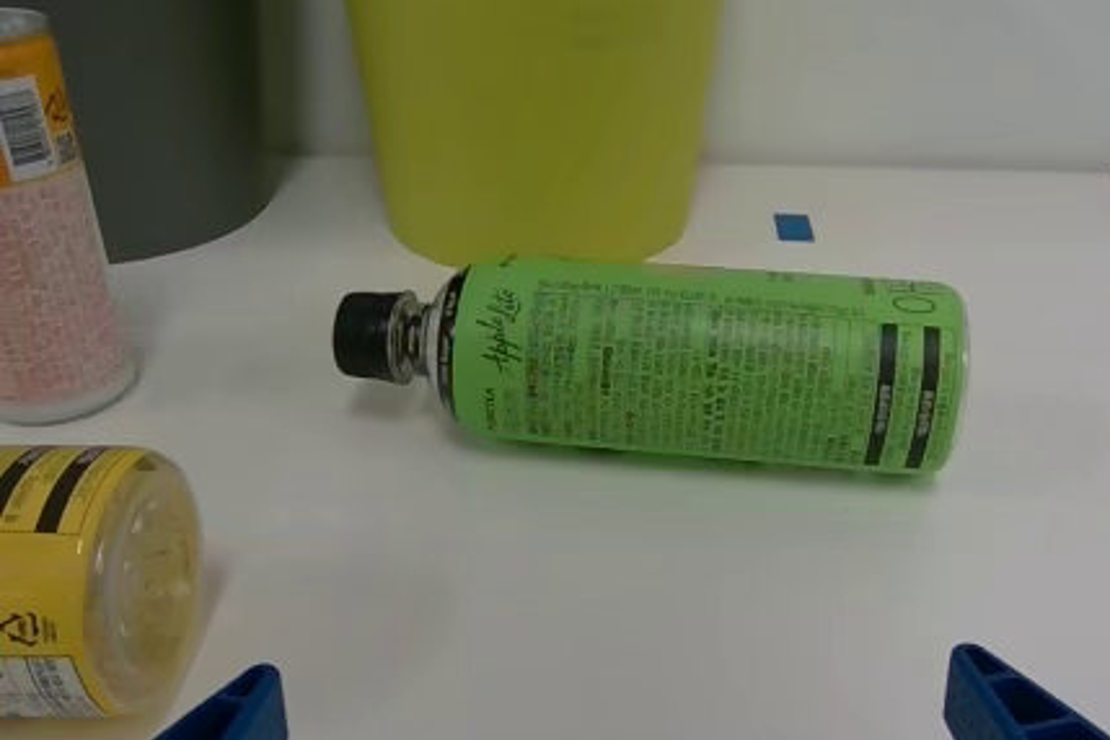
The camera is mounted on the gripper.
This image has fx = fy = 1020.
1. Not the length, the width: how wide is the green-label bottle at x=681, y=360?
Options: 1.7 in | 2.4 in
2.4 in
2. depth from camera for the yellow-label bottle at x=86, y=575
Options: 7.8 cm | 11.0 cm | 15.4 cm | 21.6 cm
21.6 cm
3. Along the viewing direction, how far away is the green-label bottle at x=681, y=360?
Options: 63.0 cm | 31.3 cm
31.3 cm
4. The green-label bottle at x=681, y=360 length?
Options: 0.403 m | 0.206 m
0.206 m
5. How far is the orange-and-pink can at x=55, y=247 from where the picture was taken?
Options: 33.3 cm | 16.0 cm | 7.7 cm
33.3 cm
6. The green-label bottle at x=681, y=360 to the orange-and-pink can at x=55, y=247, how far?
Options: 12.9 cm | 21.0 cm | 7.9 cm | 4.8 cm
21.0 cm
